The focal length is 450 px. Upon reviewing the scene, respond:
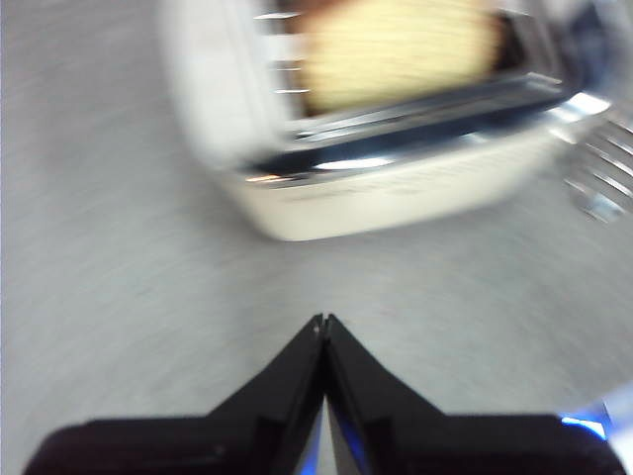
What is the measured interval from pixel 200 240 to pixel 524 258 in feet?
0.97

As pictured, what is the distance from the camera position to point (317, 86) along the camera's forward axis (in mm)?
246

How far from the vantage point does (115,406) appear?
0.39 meters

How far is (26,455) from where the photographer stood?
38.6cm

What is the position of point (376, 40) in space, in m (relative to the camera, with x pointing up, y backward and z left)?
(0.110, -0.250, -0.029)

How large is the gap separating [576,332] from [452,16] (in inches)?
11.33

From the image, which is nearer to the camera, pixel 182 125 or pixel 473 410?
pixel 473 410

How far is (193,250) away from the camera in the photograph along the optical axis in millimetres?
420

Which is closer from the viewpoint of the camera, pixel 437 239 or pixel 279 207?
pixel 279 207

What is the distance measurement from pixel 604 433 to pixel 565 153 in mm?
247

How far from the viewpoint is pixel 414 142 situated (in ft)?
0.78

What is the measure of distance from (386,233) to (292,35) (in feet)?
0.69

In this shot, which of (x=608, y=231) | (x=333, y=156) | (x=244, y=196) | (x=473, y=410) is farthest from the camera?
(x=608, y=231)

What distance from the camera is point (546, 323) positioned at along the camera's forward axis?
39.2cm

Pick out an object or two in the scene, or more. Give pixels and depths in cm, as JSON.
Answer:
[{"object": "bread", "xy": [396, 50], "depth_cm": 24.8}, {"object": "toaster", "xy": [396, 189], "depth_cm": 28.2}]

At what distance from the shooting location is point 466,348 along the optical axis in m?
0.39

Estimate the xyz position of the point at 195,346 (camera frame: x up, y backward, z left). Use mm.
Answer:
(-97, -402, 115)

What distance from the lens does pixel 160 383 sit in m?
0.40
